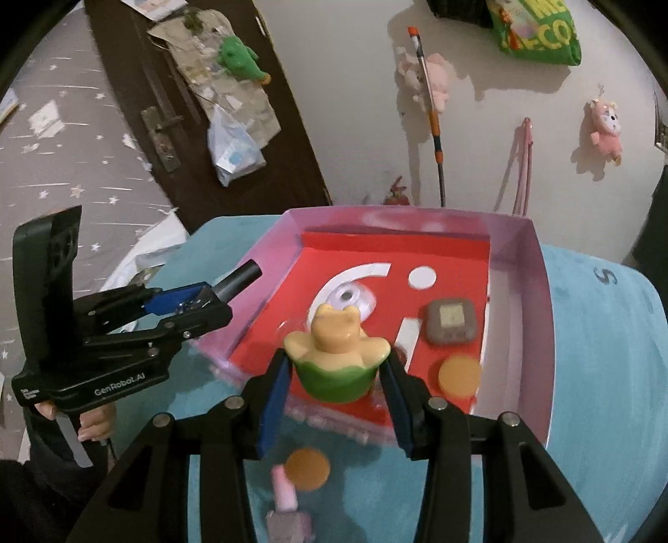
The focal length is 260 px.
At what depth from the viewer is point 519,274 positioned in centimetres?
23.4

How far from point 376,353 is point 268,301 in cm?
24.3

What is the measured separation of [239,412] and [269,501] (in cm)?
17.5

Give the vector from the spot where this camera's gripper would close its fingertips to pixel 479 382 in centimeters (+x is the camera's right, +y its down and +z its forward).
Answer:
(11.3, 3.7, 4.1)

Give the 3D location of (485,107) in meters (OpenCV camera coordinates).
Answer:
(0.575, -0.696, 0.668)

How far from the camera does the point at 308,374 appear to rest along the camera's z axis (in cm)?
11.0

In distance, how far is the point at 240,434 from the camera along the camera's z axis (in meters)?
0.067

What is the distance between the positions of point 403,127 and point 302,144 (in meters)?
0.524

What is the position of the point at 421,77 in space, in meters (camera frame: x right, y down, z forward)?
(0.306, -0.753, 0.640)

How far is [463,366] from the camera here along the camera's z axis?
0.183 m

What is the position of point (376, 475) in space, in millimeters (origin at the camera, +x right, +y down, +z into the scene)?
(33, 147, 162)

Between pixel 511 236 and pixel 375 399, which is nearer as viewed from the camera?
pixel 375 399

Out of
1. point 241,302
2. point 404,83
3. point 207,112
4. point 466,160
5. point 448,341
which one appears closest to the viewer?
point 448,341

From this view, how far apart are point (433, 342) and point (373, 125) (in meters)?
1.106

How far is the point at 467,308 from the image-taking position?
0.704ft

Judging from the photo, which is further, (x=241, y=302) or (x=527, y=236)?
(x=241, y=302)

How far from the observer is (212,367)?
0.283 metres

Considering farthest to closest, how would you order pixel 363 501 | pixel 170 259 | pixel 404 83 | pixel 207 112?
pixel 404 83
pixel 207 112
pixel 170 259
pixel 363 501

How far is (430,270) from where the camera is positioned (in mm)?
280

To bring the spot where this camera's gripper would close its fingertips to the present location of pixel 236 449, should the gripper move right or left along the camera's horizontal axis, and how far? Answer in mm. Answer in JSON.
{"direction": "left", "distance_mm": 29}

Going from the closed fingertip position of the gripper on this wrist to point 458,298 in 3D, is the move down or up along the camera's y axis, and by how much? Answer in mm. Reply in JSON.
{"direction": "up", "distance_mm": 29}

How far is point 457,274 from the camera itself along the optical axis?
26.2 cm

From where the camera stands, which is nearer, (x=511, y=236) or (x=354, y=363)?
(x=354, y=363)

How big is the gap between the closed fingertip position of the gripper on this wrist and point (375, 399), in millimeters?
87

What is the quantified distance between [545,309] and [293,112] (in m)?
1.316

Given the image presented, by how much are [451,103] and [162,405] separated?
47.74 inches

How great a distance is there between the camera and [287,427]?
8.34 inches
